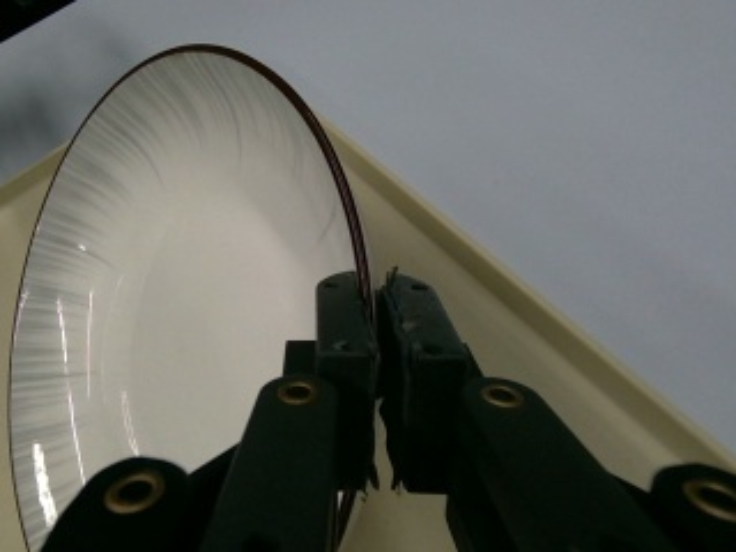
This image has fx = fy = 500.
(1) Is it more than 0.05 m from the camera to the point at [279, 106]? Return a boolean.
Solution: True
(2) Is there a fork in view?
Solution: No, there isn't.
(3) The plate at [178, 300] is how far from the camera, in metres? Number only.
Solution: 0.169
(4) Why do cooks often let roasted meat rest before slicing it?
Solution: Resting helps the meat keep its juices when it is cut.
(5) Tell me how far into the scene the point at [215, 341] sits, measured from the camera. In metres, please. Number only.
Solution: 0.161
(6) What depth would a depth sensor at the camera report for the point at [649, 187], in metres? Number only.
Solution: 0.215
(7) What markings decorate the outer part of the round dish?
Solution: Thin grey streaks fan out towards its edge.
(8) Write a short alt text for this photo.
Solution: A black robot gripper at the edge of a white plate with a dark rim, in a cream-coloured tray.
